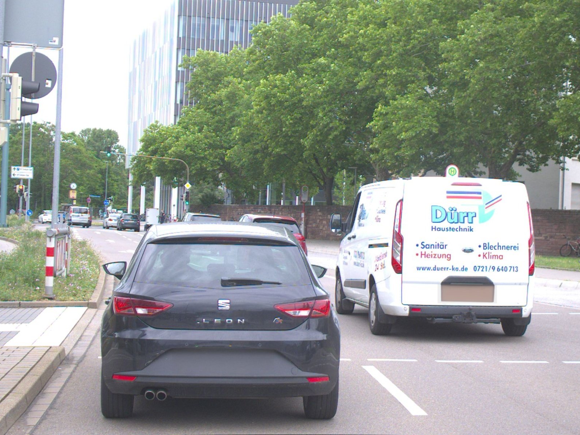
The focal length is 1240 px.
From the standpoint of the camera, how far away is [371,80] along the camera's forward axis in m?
63.9

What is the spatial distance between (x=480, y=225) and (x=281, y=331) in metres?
6.87

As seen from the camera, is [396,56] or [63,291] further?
[396,56]

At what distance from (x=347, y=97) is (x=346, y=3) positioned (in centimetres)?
781

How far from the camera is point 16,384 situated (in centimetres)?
1027

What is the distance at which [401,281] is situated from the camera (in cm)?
1467

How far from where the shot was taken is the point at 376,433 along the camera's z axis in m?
8.98

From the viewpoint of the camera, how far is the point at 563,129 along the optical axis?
58.5 metres

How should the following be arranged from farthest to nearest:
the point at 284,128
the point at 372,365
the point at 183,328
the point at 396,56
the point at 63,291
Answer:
the point at 284,128 → the point at 396,56 → the point at 63,291 → the point at 372,365 → the point at 183,328

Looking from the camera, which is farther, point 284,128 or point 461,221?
point 284,128

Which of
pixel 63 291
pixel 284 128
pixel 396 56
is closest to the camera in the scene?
pixel 63 291

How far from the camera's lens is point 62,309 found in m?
18.6

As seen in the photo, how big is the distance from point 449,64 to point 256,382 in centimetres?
5612

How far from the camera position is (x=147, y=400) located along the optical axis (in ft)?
26.3

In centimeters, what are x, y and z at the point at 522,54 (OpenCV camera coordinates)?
(1036, -724, 5537)

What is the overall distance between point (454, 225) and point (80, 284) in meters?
9.39

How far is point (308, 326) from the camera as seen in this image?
8.09m

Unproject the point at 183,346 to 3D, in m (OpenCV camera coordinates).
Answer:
(-0.68, 0.82, 7.99)

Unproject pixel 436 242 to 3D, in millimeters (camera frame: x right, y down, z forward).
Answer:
(1696, 287, 14354)

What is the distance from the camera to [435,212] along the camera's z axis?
14425 millimetres

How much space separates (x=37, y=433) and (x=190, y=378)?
1.57m

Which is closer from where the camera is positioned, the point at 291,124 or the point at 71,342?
the point at 71,342

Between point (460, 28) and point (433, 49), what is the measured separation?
220 centimetres
